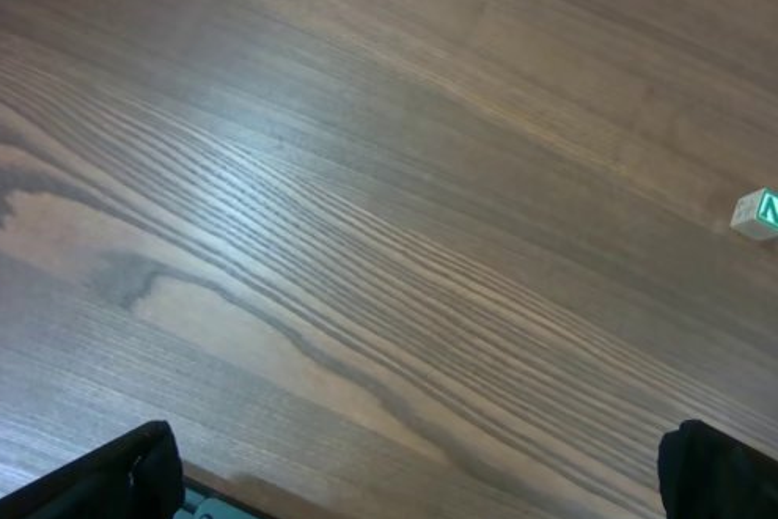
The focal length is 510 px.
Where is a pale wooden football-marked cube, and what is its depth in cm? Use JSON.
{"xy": [764, 209], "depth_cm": 41.2}
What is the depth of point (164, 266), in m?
0.388
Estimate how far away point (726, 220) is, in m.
0.440
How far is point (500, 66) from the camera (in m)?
0.446
